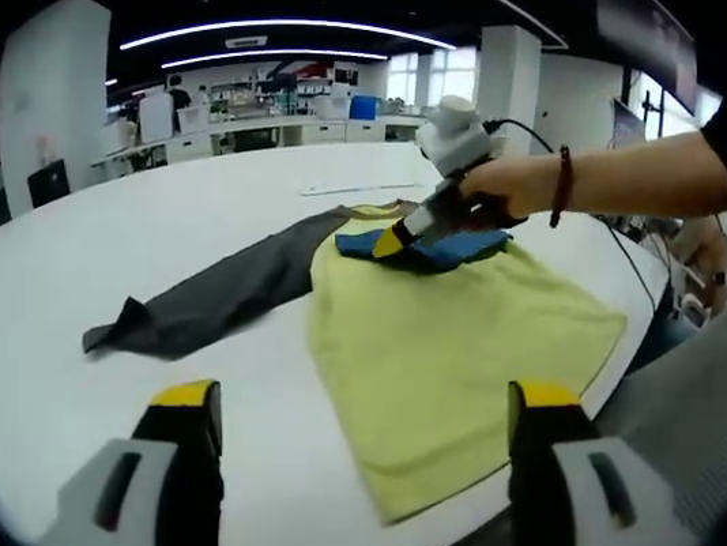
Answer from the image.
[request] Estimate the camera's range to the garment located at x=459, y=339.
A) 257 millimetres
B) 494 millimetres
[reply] A)
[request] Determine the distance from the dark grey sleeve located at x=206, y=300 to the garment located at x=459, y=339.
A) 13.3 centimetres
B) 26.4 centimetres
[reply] B)
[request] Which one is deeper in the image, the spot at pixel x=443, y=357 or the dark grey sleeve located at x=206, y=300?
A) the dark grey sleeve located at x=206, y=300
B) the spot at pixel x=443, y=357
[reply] A)
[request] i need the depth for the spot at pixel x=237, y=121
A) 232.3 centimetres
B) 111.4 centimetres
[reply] A)
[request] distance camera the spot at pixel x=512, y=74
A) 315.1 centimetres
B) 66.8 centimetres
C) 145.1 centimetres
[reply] A)
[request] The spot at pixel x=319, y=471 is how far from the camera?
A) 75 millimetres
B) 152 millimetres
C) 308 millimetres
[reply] B)
